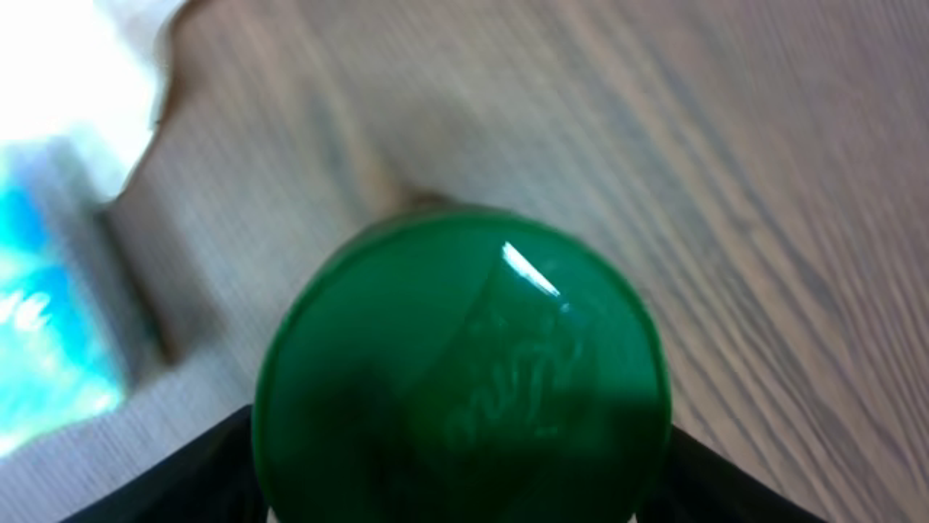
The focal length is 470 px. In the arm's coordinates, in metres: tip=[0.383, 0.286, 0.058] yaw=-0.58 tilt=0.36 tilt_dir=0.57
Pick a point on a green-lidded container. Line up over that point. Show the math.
Green-lidded container: pixel (462, 401)
Spot straight below the gripper: (459, 432)
Gap right in the picture ≈ -0.002 m
Gap up in the picture ≈ 0.014 m
Picture right, in the arm's axes = (cos(yaw), sin(yaw)) = (cos(-0.58), sin(-0.58)) = (0.836, -0.548)
Picture up, in the arm's axes = (-sin(yaw), cos(yaw)) = (0.548, 0.836)
Move = gap right × picture right + gap up × picture up = -0.002 × (0.836, -0.548) + 0.014 × (0.548, 0.836) = (0.006, 0.013) m
New position = tip + move = (0.383, 0.286) + (0.006, 0.013) = (0.389, 0.299) m
Distance to move = √(0.006² + 0.013²) = 0.014 m
Lined up before moving (within 0.02 m)? 0.014 < 0.02, so yes
